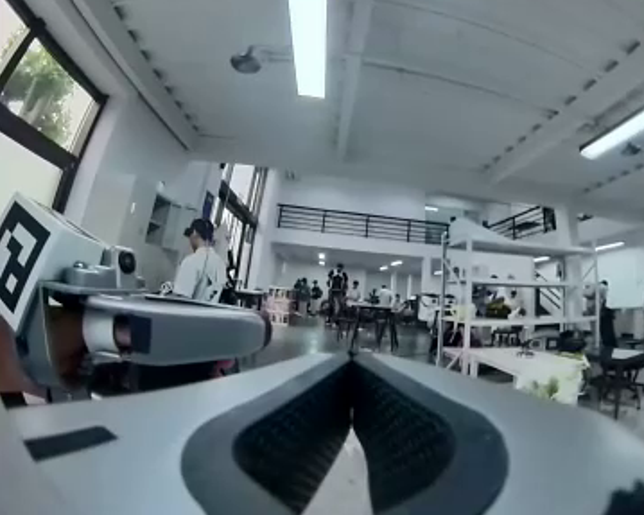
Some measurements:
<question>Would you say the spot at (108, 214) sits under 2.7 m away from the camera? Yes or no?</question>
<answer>yes</answer>
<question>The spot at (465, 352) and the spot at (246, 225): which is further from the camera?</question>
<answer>the spot at (246, 225)</answer>
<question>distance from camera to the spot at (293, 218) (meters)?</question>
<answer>about 5.84 m</answer>
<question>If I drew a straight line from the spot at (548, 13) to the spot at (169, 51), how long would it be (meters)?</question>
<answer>about 2.88 m</answer>
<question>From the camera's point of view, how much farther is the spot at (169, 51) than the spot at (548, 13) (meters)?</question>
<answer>about 0.88 m</answer>
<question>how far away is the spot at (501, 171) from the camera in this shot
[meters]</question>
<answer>about 2.71 m</answer>
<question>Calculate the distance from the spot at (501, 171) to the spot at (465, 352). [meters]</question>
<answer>about 2.13 m</answer>
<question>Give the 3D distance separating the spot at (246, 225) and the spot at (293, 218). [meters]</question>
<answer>about 1.00 m</answer>
